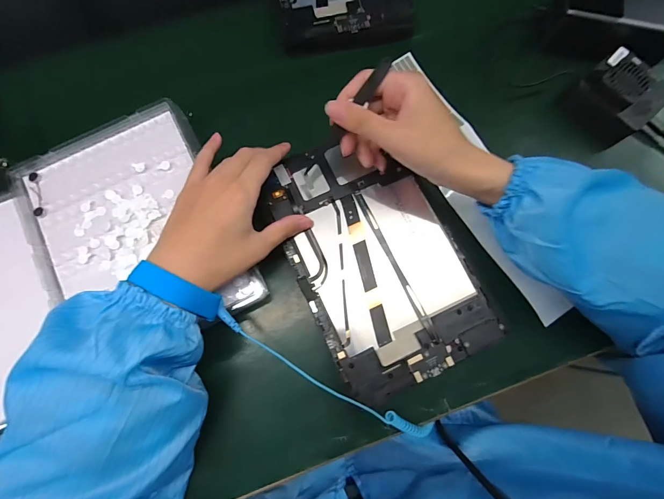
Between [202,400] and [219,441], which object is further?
[219,441]

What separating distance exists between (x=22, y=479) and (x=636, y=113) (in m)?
0.59

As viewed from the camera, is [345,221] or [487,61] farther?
[487,61]

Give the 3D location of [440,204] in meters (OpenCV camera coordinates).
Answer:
(0.109, -0.046, 0.342)

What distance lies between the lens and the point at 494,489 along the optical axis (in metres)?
0.24

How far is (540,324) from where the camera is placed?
326 mm

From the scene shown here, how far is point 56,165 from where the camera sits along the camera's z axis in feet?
1.05

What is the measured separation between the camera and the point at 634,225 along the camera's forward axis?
25.6cm

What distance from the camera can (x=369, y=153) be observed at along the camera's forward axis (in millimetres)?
300

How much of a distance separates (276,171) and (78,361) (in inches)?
8.52

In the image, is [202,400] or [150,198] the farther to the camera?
[150,198]

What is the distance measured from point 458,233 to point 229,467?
30.3cm

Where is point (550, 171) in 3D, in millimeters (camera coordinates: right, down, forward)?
(170, -61, 263)

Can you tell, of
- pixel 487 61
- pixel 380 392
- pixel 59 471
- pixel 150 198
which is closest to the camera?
pixel 59 471

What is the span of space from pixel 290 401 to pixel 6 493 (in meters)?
0.20

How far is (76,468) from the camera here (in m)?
0.22

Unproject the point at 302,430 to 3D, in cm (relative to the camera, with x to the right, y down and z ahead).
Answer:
(-2.7, 16.5, 30.8)

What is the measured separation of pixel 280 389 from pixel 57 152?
0.31m

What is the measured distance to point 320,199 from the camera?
0.33m

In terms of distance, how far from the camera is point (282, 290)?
1.116ft

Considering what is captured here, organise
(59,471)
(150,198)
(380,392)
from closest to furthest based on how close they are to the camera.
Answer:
(59,471)
(380,392)
(150,198)

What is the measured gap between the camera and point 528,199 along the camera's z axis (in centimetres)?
25.4

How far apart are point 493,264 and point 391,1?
1.047ft
